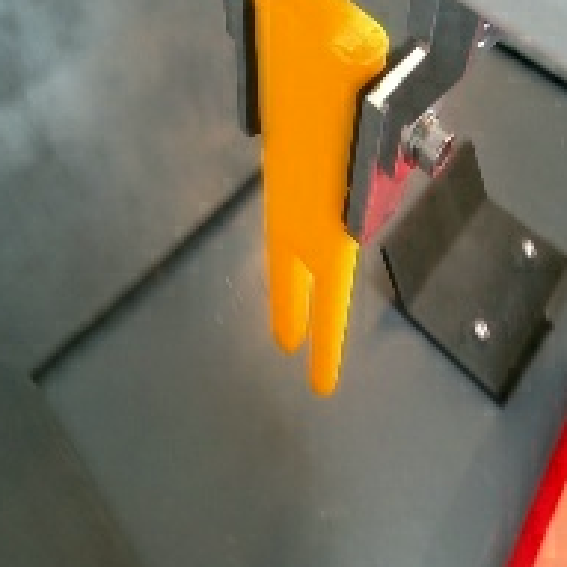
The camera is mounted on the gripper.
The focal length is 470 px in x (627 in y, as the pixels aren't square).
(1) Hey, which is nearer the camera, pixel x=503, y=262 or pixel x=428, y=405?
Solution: pixel x=428, y=405
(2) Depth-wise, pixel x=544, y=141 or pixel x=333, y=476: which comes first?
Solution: pixel x=333, y=476
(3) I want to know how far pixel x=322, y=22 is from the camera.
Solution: 0.113 m
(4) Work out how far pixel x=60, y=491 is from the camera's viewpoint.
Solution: 0.250 m
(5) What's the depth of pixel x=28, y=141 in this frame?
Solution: 0.296 m
